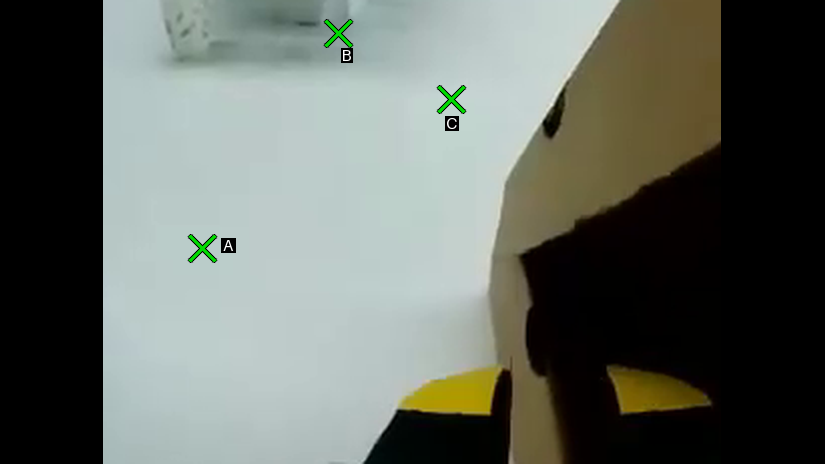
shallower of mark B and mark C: mark C
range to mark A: 10.7 inches
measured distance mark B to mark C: 7.8 inches
